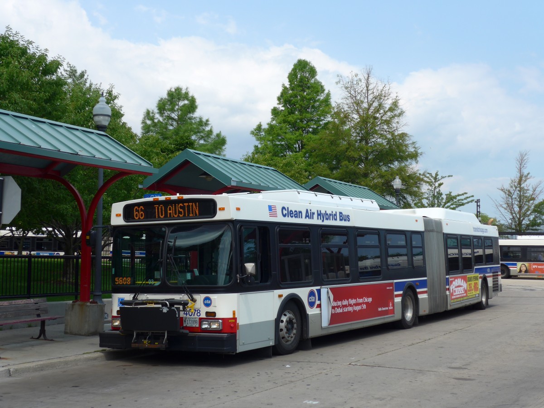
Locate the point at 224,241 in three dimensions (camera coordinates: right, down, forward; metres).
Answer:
(-0.78, 0.61, 10.15)

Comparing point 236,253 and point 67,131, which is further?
point 67,131

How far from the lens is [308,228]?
12242 mm

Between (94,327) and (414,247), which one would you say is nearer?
(94,327)

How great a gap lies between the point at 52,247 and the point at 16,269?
140ft

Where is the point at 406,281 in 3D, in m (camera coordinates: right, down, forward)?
(3.44, 1.97, 15.98)

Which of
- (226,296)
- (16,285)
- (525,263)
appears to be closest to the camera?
(226,296)

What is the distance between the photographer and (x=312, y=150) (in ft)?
171

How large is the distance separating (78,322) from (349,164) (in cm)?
3414

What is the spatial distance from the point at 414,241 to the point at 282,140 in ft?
132

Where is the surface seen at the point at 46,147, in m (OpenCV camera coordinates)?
(-3.91, -0.98, 10.82)

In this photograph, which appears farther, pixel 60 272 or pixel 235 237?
pixel 60 272

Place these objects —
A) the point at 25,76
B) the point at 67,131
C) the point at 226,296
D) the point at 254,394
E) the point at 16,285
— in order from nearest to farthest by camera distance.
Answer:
the point at 254,394 < the point at 226,296 < the point at 67,131 < the point at 16,285 < the point at 25,76

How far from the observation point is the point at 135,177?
88.4 feet

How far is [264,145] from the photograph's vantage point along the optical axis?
182 feet

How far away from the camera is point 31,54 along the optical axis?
72.5 ft

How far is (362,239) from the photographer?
557 inches

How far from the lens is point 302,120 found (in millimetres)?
57531

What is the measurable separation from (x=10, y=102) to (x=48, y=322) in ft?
24.7

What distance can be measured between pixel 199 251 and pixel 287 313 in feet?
7.34

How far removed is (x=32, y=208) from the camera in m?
20.2

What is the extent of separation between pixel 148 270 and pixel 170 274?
514 mm

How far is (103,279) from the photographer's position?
57.4 ft
